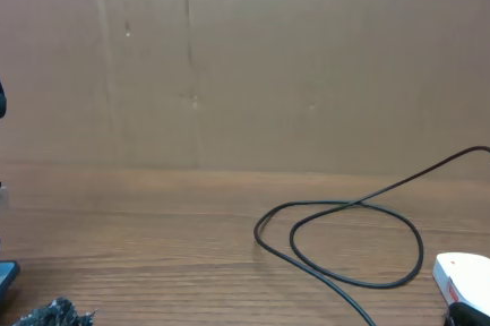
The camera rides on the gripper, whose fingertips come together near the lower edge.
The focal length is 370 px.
fingers to the socket at (484, 282) how far
Report lengths in cm. -> 31.4 cm
Lateral offset, tool tip to the looped charger at (360, 243)? Report lengths in cm. -> Right: 11.2 cm
What's the remaining forward stroke to the looped charger at (360, 243)? Report lengths in cm. -> 30.3 cm
